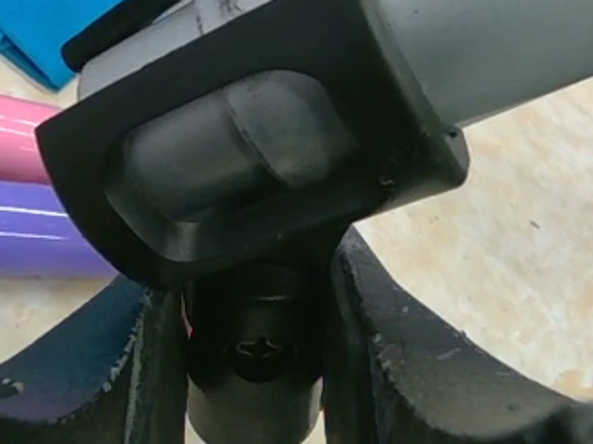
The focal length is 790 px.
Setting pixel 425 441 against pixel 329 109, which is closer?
pixel 425 441

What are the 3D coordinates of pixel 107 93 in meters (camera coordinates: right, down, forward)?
(-0.021, -0.015, 0.087)

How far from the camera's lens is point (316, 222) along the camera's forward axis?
0.088m

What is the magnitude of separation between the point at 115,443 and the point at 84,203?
0.121 feet

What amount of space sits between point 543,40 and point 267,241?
0.037 metres

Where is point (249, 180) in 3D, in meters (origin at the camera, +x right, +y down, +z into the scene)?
(-0.005, -0.005, 0.088)

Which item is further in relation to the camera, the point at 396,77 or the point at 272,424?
the point at 272,424

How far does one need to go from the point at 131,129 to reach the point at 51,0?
322 millimetres

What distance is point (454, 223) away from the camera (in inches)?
17.50

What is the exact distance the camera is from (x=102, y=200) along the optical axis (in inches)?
3.56

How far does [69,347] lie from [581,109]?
1.881 feet

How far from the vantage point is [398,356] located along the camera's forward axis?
0.288 feet

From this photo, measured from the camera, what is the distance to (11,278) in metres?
0.298

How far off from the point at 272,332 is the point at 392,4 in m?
0.056

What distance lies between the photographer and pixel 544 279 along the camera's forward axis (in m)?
0.452

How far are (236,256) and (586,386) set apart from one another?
1.191ft

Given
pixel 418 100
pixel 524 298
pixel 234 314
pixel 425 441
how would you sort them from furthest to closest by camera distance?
pixel 524 298 → pixel 234 314 → pixel 418 100 → pixel 425 441

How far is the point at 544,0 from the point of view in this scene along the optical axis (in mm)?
77

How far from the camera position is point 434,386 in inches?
3.09

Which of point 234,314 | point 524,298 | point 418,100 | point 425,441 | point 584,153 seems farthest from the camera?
point 584,153

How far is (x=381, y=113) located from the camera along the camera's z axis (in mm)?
79

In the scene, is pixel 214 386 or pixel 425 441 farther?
pixel 214 386

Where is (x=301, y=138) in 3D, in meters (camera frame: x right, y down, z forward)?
(0.000, -0.009, 0.083)
